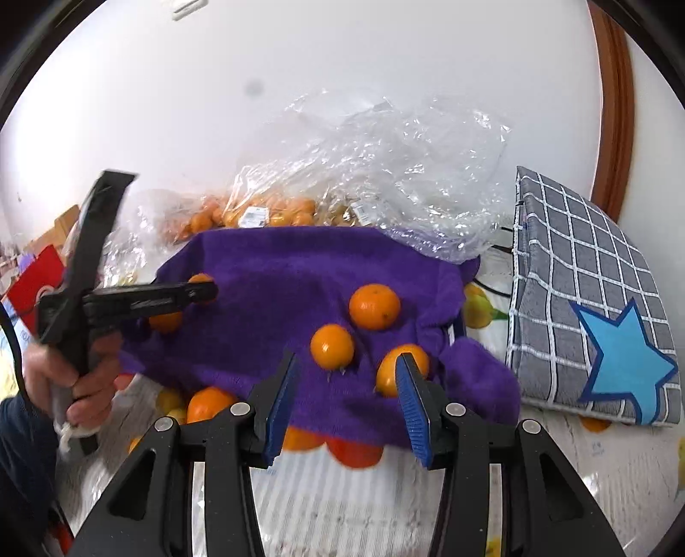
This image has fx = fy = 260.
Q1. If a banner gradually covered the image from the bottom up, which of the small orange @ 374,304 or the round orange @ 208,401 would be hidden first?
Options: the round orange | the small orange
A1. the round orange

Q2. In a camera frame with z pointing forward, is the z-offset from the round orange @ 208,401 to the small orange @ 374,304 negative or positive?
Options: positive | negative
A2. positive

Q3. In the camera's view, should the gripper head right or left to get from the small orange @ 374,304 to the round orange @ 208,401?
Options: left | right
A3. left

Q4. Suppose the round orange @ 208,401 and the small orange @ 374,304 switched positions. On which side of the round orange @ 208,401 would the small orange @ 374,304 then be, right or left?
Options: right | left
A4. left

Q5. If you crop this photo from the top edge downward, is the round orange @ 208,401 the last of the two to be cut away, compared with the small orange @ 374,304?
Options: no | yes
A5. yes

